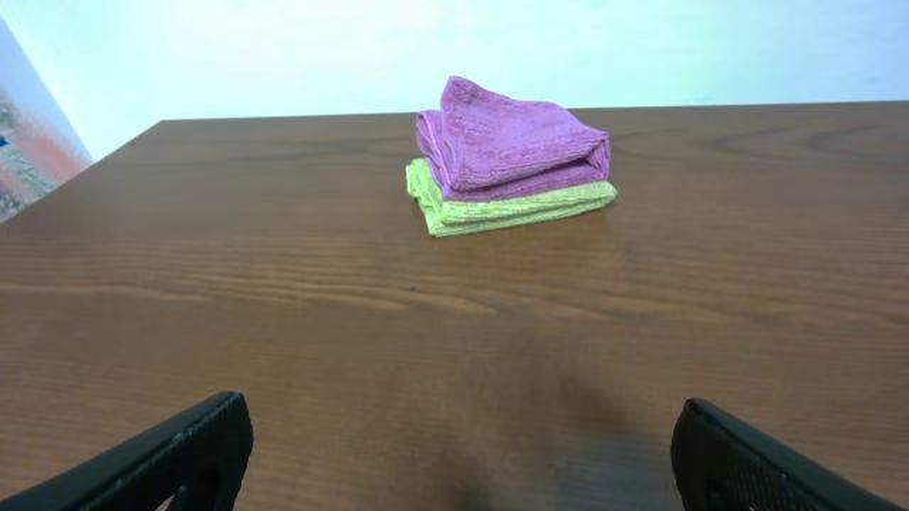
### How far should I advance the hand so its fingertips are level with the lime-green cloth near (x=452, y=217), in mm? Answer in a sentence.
Along where the gripper points, the separation between its tips and the lime-green cloth near (x=452, y=217) is 271 mm.

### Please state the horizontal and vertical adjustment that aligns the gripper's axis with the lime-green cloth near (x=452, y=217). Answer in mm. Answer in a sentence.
To line the gripper up with the lime-green cloth near (x=452, y=217) in its own frame, it should move 4 mm left and 61 mm down.

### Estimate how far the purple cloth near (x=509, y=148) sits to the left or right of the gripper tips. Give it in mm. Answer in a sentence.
For the fingers to line up with the purple cloth near (x=509, y=148), the hand should shift 41 mm right.

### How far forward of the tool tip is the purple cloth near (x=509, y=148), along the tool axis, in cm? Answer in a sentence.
To be level with the purple cloth near (x=509, y=148), the gripper must still advance 29.4 cm.

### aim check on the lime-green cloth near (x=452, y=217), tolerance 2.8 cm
No

